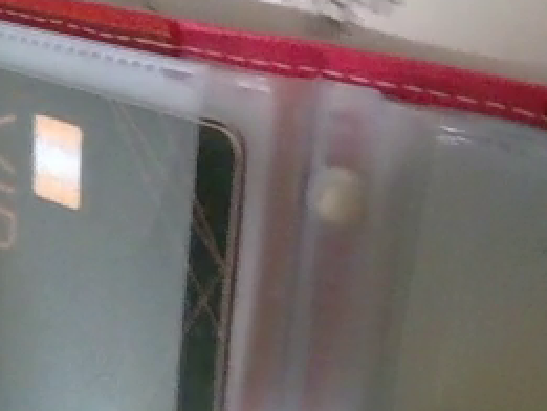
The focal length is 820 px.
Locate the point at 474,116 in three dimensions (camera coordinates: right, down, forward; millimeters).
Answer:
(20, -9, 81)

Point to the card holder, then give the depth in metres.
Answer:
(545, 128), 0.078 metres

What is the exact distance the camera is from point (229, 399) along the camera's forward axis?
107 millimetres

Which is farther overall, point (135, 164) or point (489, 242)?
point (135, 164)

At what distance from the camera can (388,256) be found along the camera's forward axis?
0.090 metres

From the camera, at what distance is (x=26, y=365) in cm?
13.1

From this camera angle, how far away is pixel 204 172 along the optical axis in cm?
10.1

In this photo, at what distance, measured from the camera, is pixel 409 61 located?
8.4 cm

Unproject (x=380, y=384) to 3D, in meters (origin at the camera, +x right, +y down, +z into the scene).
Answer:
(0.012, 0.020, 0.095)

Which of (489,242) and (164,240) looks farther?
(164,240)

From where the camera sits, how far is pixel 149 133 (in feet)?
0.342

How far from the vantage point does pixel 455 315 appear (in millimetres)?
87

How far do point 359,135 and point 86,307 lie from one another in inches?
2.05

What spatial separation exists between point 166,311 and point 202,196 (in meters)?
0.018

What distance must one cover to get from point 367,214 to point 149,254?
0.109ft

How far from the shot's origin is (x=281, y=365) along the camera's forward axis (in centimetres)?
10.2

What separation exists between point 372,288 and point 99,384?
0.163 ft
